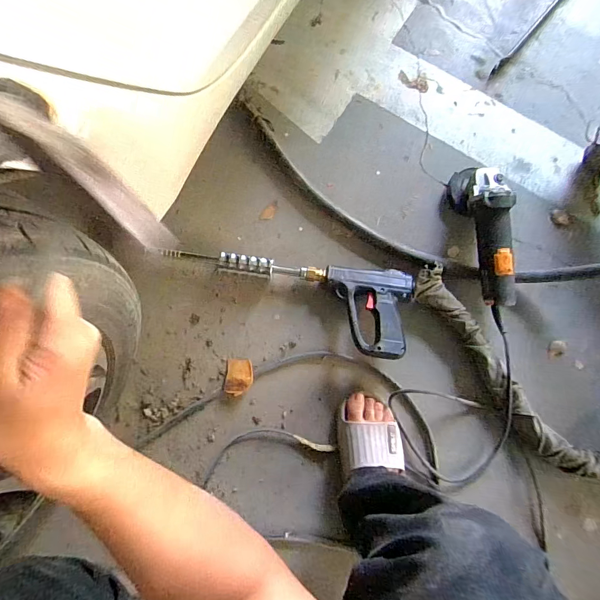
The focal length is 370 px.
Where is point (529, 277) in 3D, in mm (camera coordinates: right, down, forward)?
(421, -41, 666)

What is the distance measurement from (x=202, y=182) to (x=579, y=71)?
73.7 centimetres

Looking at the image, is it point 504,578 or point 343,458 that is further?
point 343,458

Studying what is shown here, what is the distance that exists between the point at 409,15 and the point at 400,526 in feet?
2.921

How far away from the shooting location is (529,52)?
2.286 ft

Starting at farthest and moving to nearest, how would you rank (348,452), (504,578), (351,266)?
(351,266) > (348,452) > (504,578)

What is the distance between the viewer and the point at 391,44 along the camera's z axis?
73.1 centimetres

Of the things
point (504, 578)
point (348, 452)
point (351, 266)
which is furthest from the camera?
point (351, 266)

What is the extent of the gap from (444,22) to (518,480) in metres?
0.874

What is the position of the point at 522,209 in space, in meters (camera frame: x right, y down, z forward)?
(0.428, -0.175, 0.694)

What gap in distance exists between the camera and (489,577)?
9.30 inches

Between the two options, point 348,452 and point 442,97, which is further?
point 442,97

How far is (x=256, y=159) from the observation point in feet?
2.359

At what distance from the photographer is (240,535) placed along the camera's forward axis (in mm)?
324

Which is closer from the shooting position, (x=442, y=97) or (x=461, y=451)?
(x=461, y=451)

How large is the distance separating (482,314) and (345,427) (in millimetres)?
315

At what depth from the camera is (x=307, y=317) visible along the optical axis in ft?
2.275

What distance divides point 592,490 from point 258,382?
0.567 m

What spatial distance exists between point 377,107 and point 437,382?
0.551 m

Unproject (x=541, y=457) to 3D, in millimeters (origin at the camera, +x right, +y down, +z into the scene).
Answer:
(396, 257, 608)

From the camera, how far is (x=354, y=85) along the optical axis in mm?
731

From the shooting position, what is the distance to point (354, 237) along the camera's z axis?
69.7cm

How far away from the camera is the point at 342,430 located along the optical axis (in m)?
0.636
